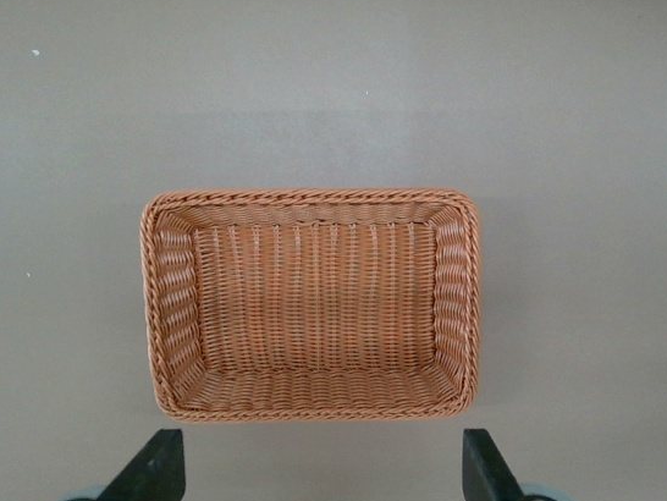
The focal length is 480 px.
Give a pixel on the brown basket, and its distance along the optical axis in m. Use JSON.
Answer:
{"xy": [314, 203], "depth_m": 0.476}

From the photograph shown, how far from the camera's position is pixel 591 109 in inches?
20.46

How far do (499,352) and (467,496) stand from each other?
17.35 inches

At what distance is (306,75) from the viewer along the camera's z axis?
52.1cm

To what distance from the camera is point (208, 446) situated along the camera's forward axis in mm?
568

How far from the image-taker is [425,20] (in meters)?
0.513

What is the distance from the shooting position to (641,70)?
1.687 ft

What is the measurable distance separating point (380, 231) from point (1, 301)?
1.443 feet

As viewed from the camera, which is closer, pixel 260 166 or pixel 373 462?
pixel 260 166

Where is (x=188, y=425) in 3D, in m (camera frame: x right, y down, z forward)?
(-0.172, 0.209, 0.565)

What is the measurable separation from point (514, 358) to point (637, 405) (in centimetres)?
16.7

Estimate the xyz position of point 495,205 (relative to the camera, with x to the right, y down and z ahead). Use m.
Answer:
(0.185, -0.051, 0.533)

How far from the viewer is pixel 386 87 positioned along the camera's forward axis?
0.521 metres

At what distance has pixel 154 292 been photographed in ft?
1.592

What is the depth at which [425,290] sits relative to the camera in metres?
0.540

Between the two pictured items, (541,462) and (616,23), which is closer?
(616,23)

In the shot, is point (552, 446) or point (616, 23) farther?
point (552, 446)
